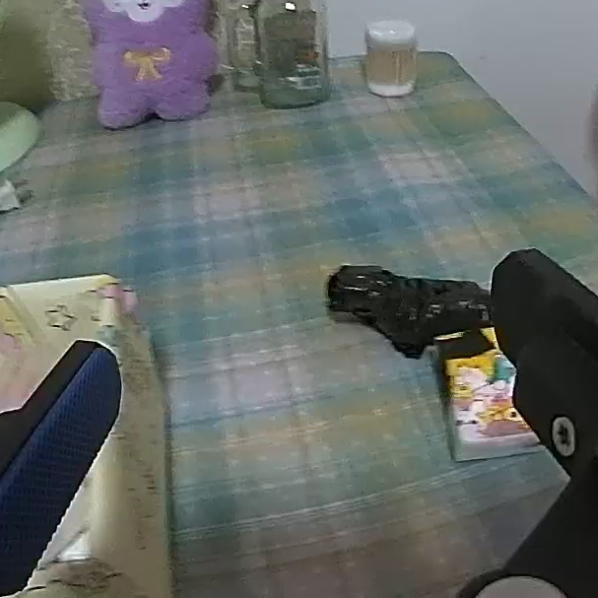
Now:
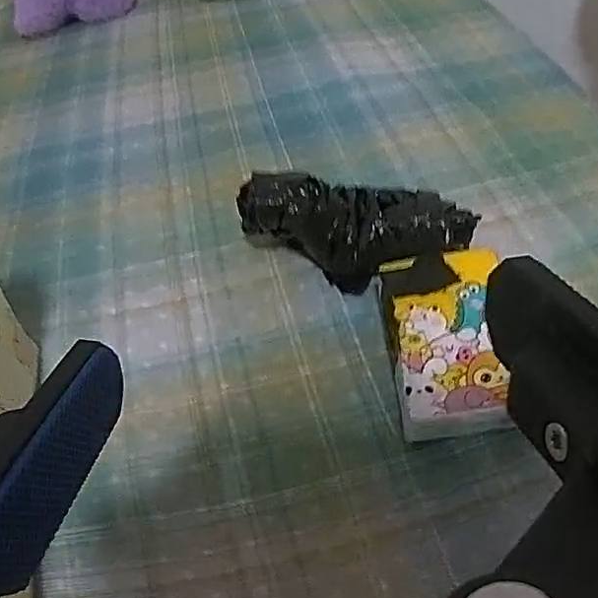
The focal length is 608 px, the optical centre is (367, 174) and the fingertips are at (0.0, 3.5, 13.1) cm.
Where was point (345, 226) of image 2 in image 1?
[410, 307]
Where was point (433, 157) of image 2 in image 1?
[471, 255]
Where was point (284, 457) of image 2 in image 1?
[366, 473]
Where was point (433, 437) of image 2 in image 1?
[476, 458]
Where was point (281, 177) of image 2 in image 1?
[363, 269]
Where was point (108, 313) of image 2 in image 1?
[220, 370]
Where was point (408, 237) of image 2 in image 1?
[456, 316]
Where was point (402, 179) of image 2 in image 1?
[448, 273]
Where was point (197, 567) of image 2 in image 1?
[304, 552]
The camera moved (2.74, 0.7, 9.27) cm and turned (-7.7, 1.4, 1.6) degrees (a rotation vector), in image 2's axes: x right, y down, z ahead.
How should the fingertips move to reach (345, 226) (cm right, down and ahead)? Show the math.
In image 1: (410, 307)
Lens distortion: small
With the camera's turn undone = (410, 307) rotated by (7.7, -1.4, -1.6) degrees = (397, 222)
Disparity in x = 397 − 345 = 52 px
Pixels from centre = 397 − 367 = 30 px
Depth = (focal length × move right − pixels from centre × move ahead) / disparity = (608 × 2.74 − 30 × 9.27) / 52 = (1665.92 − 278.1) / 52 = 1387.82 / 52 = 26.7 cm
Right of the camera = (x − centre x) × depth / focal length = (345 − 367) × 26.7 / 608 = -1.0 cm
Down from the camera = (y − centre y) × depth / focal length = (226 − 174) × 26.7 / 608 = 2.3 cm
Offset = (right, down, depth) − fingertips = (-1.0, 2.3, 26.7) − (0.0, 3.5, 13.1) = (-1.0, -1.2, 13.6) cm
Between the fingers? no
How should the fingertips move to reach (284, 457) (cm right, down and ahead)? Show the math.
In image 1: (366, 473)
Lens distortion: too large to triangulate
Depth by eye ≈ 20.9 cm
Right of the camera ≈ -3.1 cm
Down from the camera ≈ 10.6 cm
Offset = (right, down, depth) − fingertips = (-3.1, 10.6, 20.9) − (0.0, 3.5, 13.1) = (-3.1, 7.1, 7.8) cm
Between the fingers? no
